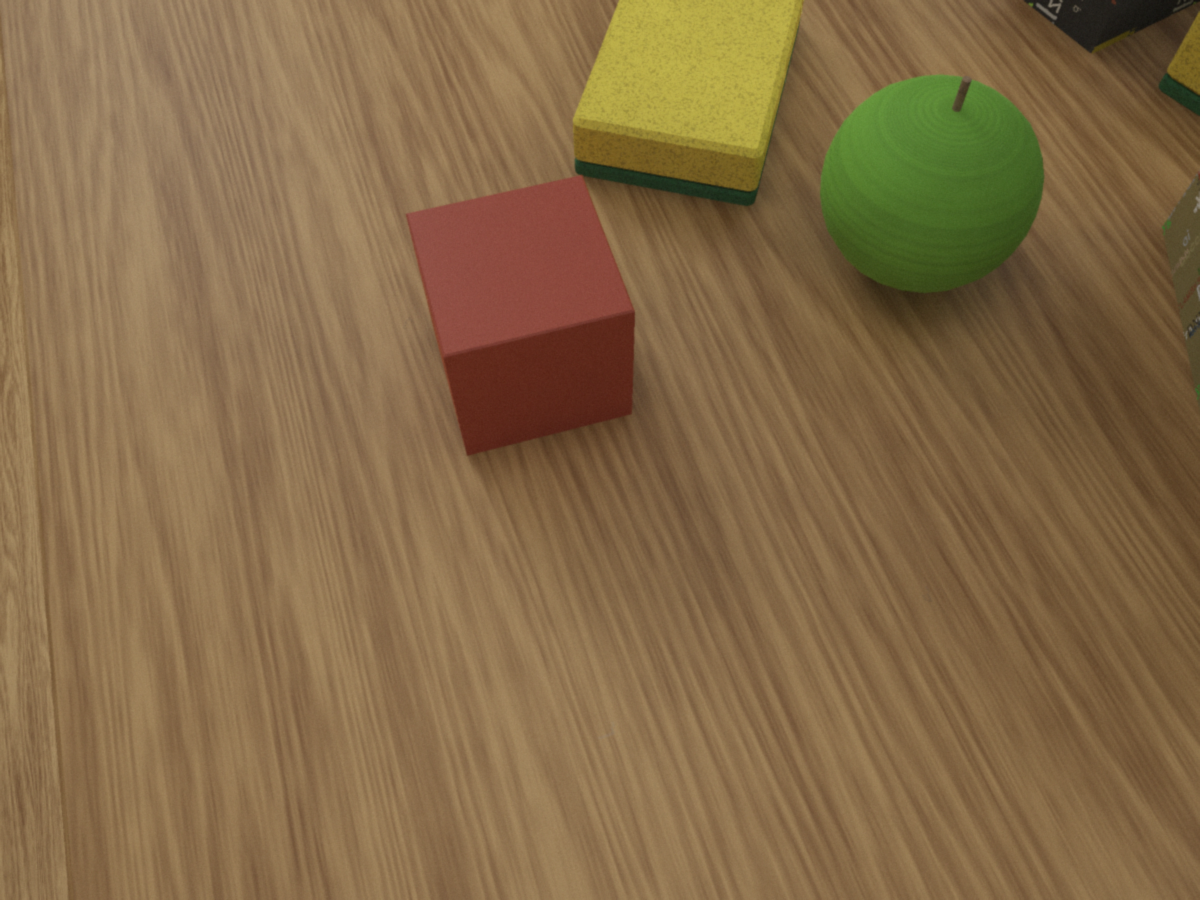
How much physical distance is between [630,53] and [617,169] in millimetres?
40

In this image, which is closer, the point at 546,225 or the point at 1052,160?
the point at 546,225

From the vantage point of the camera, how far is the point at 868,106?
30.4 cm

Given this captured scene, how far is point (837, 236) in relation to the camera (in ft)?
1.033

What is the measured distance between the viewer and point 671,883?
9.66 inches

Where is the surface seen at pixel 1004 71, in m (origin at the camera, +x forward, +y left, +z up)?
(0.384, -0.148, 0.139)

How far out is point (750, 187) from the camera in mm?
343

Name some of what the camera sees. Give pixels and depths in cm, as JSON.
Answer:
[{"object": "sponge", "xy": [687, 95], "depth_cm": 34.4}]

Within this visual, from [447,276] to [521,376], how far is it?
0.032 metres

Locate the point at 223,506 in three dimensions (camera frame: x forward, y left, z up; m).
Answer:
(0.297, 0.107, -0.016)

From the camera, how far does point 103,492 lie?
30.0 cm

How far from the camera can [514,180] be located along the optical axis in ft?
1.179

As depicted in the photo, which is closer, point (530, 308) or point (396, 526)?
point (530, 308)

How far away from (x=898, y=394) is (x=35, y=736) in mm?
1132

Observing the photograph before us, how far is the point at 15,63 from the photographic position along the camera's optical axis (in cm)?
39.2

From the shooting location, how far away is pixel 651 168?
13.68 inches

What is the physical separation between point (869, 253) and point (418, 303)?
5.48 inches

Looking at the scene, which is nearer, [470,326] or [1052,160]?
[470,326]
